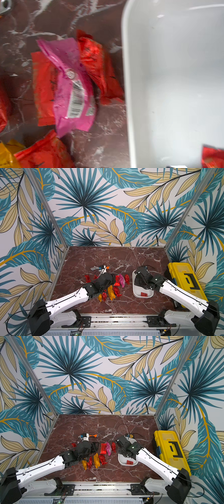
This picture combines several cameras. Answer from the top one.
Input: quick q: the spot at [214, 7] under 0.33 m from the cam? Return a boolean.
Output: true
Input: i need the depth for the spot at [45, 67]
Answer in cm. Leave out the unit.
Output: 27.8
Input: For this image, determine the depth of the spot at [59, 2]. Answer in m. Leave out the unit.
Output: 0.283
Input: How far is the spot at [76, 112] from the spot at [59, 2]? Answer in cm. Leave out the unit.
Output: 17.0
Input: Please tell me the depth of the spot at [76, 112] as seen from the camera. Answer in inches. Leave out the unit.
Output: 8.6
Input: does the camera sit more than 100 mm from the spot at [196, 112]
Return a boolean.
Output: true
